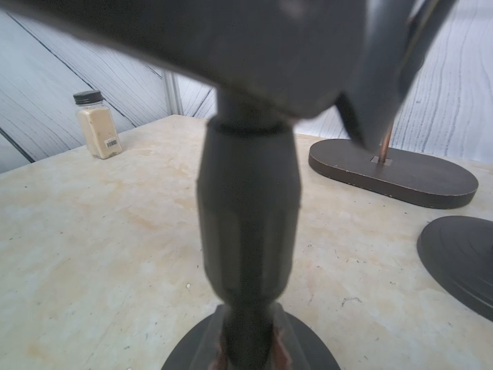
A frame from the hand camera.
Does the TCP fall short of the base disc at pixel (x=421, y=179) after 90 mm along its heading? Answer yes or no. yes
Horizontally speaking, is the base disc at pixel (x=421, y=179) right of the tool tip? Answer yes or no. yes
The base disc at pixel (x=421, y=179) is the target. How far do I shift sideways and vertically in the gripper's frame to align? 219 mm right and 49 mm down
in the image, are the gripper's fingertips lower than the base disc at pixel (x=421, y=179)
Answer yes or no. yes
